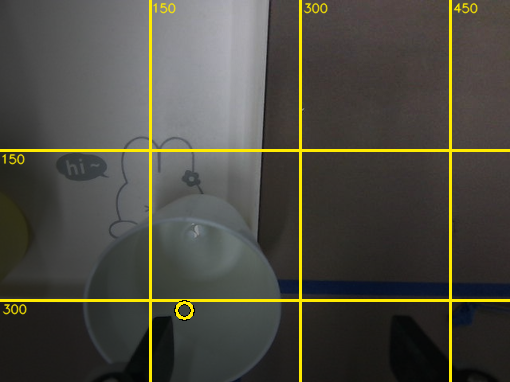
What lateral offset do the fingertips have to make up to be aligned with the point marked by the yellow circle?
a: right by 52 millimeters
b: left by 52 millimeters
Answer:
b: left by 52 millimeters
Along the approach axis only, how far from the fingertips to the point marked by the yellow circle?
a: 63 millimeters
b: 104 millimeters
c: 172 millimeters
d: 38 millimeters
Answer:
d: 38 millimeters
